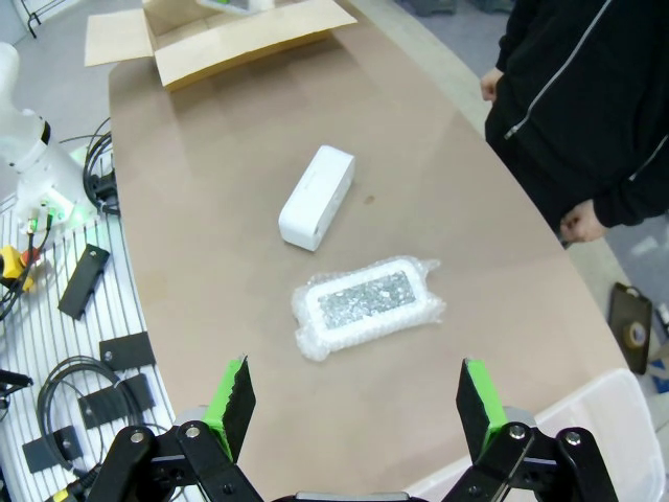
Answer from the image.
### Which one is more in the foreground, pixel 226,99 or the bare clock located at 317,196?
It's the bare clock located at 317,196.

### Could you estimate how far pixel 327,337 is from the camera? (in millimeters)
It's 409 mm away.

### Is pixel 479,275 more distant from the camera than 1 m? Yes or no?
No.

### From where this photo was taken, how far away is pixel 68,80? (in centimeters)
I'd estimate 197.0 cm.

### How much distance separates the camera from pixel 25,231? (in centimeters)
Around 65.2 cm.

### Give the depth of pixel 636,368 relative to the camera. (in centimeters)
About 126.4 cm from the camera.

